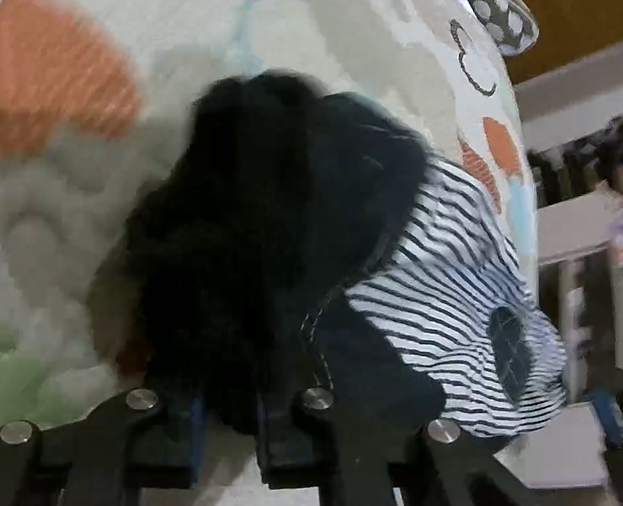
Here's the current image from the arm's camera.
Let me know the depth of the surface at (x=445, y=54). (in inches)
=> 14 inches
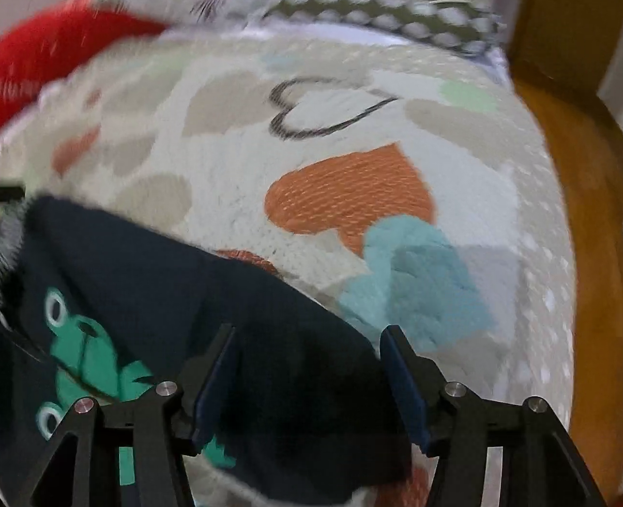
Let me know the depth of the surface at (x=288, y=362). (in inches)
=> 5 inches
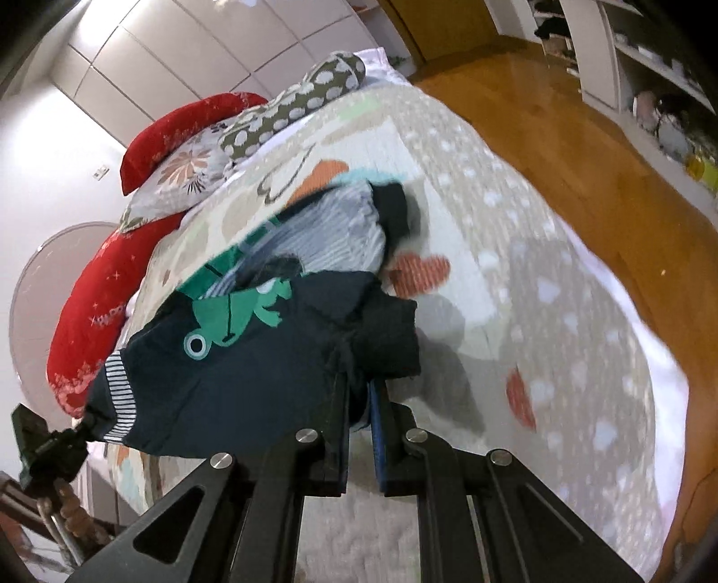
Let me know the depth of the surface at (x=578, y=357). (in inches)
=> 5 inches
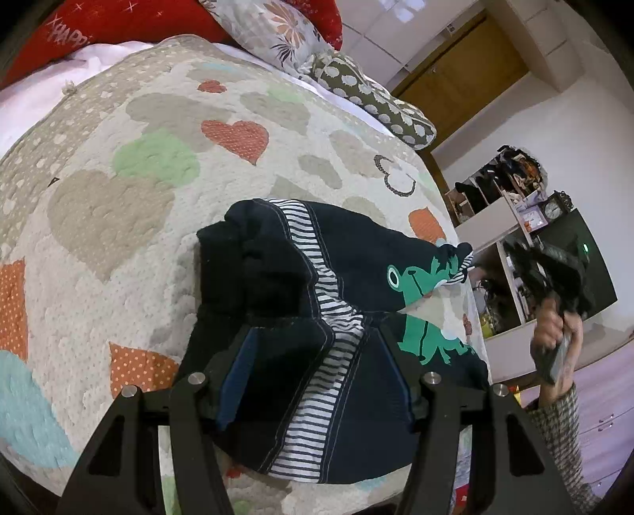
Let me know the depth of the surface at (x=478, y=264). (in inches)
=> 59 inches
